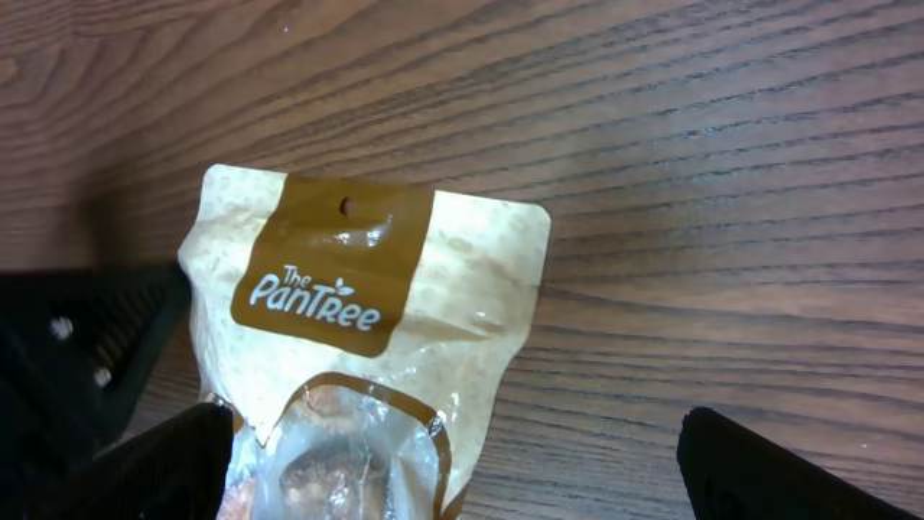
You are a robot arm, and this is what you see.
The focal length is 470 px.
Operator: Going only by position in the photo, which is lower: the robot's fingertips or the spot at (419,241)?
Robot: the robot's fingertips
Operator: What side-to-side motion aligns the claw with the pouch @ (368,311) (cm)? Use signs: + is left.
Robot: 3.3
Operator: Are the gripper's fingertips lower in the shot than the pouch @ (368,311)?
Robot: yes
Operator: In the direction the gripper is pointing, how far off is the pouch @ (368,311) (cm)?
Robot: 7.4
